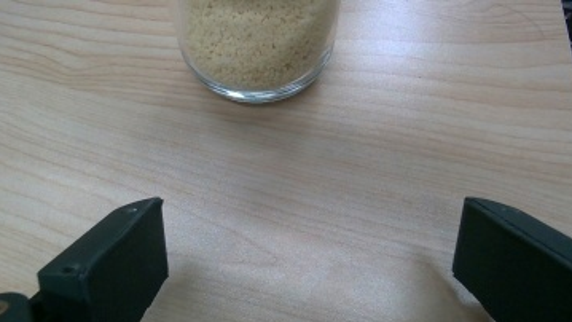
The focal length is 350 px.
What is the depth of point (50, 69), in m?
0.15
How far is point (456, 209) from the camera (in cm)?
11.5
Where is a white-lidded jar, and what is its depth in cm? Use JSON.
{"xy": [257, 43], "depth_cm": 11.1}
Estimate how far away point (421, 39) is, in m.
0.16
